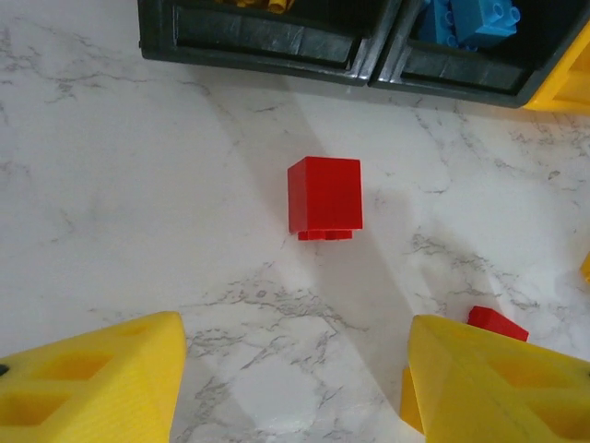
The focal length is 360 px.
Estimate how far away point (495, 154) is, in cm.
27.1
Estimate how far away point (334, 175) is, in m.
0.19
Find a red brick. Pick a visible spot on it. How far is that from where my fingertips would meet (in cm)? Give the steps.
Where the fingertips would meet: at (297, 332), depth ~ 9.5 cm
Red brick: at (324, 197), depth ~ 18.8 cm
Forward = object depth - fingertip depth = 18.8 - 9.5 = 9.3 cm
Right of the fingertips ~ 1.5 cm
Down from the fingertips ~ -4.2 cm
Total distance = sqrt(forward**2 + right**2 + down**2) = sqrt(9.3**2 + 1.5**2 + (-4.2)**2) = 10.3 cm
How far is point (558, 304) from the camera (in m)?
0.28
